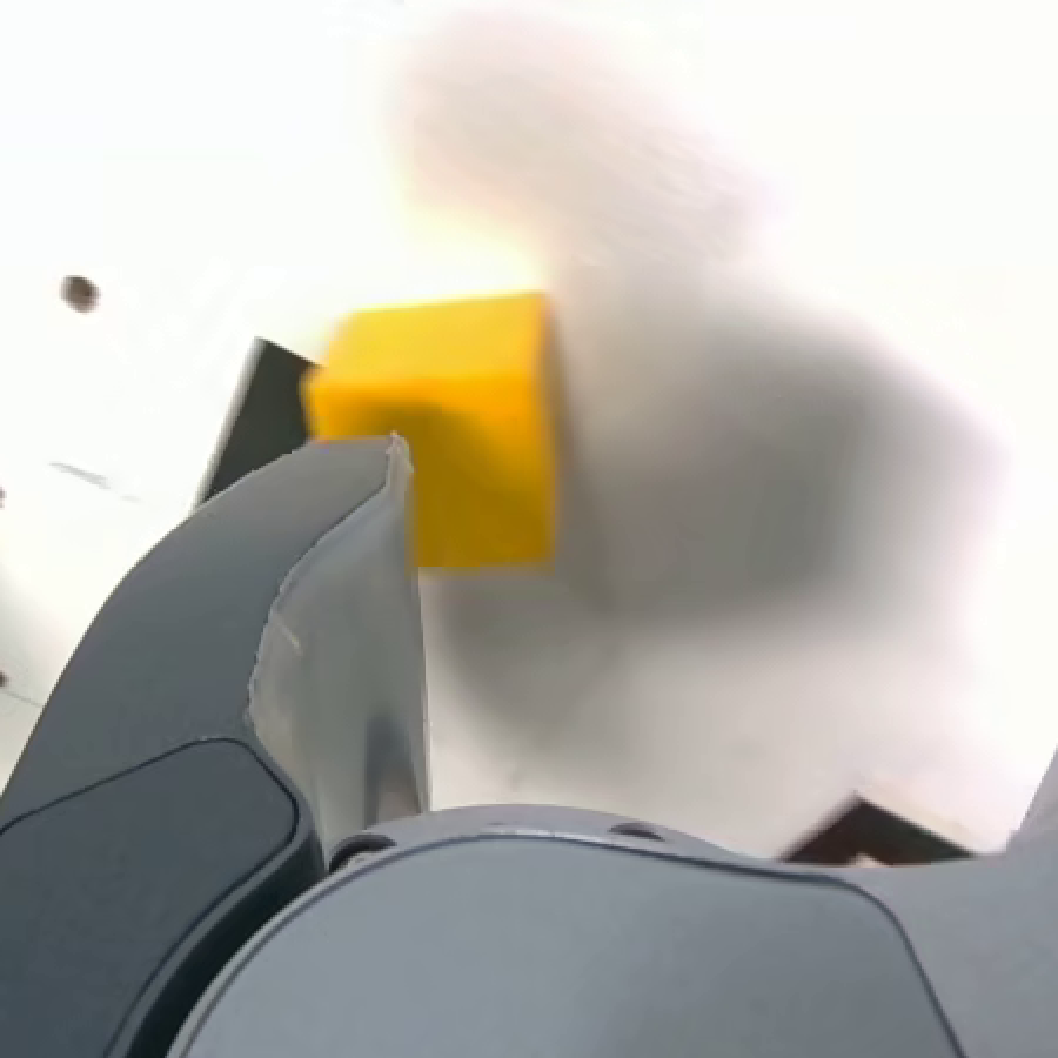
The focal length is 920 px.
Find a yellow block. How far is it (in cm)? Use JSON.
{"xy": [447, 375], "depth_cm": 15.7}
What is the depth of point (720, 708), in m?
0.237
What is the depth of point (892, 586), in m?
0.208
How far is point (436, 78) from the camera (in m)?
0.167
